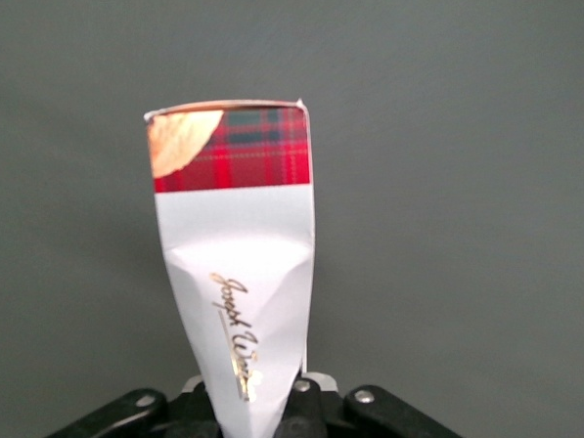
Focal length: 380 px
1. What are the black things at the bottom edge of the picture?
Parts of the gripper.
2. Work out how far the box @ (237, 274) is from the surface at (176, 259). Report lengths in cm. Tell me briefly.
Approximately 1.6 centimetres.
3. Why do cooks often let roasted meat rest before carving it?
Resting helps the meat hold on to its juices when it is cut.
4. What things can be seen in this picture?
A cardboard box, black gripper fingers and a plain grey background.
5. Which sits in front relative to the camera, the surface at (176, 259) or the surface at (14, 141)? Tell me briefly.
Closer: the surface at (176, 259)
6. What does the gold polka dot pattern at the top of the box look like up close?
It isn't polka dots; the pattern is mostly red plaid.
7. For the box @ (237, 274) and the surface at (552, 288), which is farther from the camera? Answer in a sentence.
My answer is the surface at (552, 288).
8. Which is at a greater distance from the camera, the surface at (15, 131) or the surface at (534, 381)? Tell me briefly.
The surface at (534, 381), I'd say.
